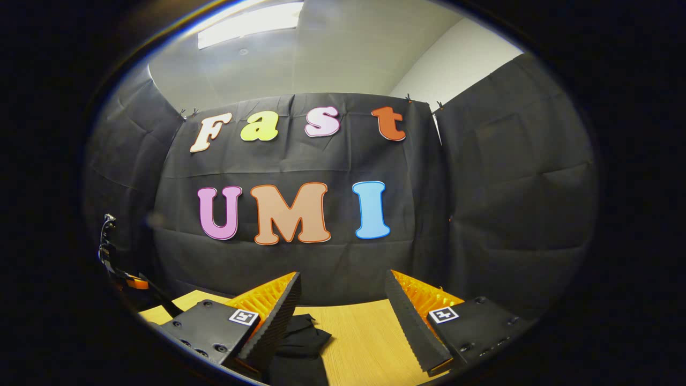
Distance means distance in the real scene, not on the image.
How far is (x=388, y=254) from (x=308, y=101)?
109.6 centimetres

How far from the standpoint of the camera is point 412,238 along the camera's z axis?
0.823 meters

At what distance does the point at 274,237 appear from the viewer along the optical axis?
0.755 metres

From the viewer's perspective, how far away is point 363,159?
856mm

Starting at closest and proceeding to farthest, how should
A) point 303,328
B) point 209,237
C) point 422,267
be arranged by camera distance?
point 303,328, point 209,237, point 422,267

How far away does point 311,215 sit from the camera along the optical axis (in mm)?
787

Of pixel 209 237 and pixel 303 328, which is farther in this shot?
pixel 209 237

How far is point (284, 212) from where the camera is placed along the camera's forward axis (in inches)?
30.46

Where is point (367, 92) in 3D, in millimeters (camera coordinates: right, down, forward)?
(410, -1873, 1956)

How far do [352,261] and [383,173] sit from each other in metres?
0.514

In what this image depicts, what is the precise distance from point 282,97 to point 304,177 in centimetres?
67.4

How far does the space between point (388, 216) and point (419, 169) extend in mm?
361

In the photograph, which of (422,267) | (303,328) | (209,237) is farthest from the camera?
(422,267)

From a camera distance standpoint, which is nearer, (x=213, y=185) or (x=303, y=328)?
(x=303, y=328)

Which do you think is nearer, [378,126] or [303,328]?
[303,328]

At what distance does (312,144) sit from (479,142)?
3.106 feet

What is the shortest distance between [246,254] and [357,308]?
58.1cm

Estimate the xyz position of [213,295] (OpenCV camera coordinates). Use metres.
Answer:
(-0.674, 0.521, 0.651)

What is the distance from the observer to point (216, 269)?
0.689 m

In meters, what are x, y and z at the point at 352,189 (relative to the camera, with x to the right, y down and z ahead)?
(0.067, -0.109, 0.827)

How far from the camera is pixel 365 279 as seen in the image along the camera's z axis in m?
0.768

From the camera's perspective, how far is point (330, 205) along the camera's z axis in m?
0.806

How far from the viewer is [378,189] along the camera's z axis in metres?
0.841
